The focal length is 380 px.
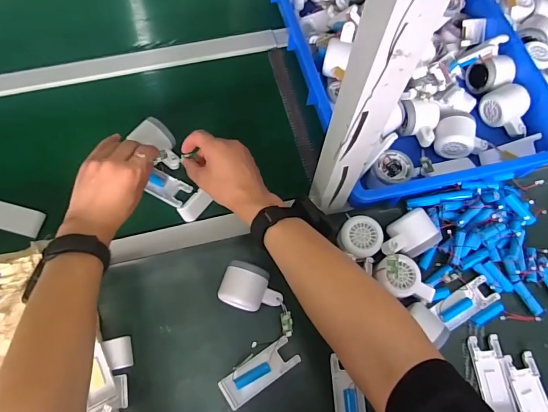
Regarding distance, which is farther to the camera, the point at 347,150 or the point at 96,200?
the point at 96,200

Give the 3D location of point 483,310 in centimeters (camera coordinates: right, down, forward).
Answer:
(29.8, 15.0, 54.0)

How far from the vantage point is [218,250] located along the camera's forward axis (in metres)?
0.543

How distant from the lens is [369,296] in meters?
0.365

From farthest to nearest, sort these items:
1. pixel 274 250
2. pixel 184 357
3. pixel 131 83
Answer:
pixel 131 83 > pixel 184 357 > pixel 274 250

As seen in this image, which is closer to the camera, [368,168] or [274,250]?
[274,250]

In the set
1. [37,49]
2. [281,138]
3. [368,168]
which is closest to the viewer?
[368,168]

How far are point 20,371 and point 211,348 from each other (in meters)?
0.244

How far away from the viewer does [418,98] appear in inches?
23.79

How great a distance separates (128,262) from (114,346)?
0.116 m

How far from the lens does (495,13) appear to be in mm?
696

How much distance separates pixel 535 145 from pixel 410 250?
0.306m

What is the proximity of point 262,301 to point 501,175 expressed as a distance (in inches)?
16.08

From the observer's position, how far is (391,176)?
56.5cm

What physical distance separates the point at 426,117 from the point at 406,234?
0.695 feet

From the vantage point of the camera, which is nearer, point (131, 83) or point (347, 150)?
point (347, 150)

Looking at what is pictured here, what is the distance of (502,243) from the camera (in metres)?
0.572

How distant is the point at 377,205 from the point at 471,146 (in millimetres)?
173

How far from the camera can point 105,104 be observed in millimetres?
703

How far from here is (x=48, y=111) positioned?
0.663 m

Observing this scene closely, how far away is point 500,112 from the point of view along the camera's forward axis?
631 mm

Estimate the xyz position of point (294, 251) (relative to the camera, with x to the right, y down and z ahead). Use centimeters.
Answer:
(2.3, 5.1, 42.0)

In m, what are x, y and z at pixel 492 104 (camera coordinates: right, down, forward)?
(0.359, -0.166, 0.637)
